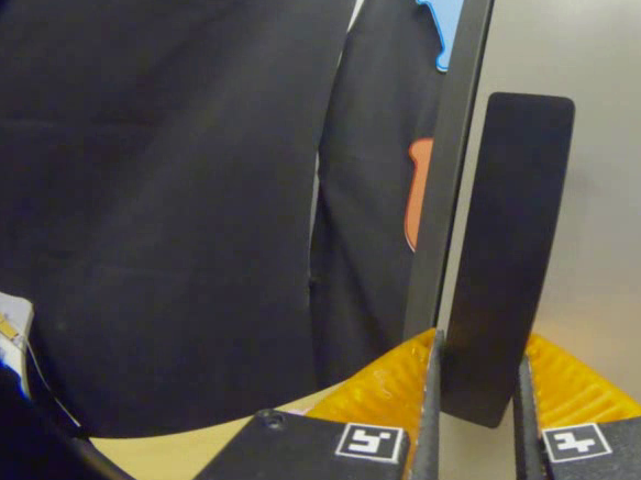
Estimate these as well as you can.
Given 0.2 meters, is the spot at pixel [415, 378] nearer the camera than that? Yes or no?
yes
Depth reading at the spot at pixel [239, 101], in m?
Maybe 0.622 meters.
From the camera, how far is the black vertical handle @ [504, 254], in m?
About 0.097 meters.
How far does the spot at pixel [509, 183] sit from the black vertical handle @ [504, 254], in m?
About 0.025 meters, straight-line.
